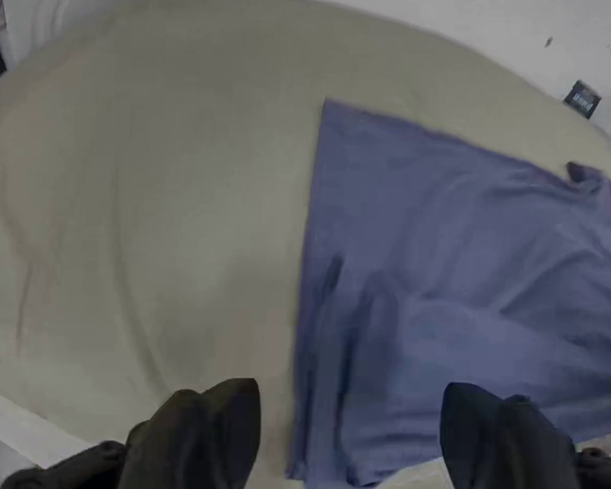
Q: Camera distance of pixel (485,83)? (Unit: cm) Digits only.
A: 55.8
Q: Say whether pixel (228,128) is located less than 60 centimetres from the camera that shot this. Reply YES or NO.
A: YES
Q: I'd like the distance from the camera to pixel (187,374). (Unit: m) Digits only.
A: 0.168
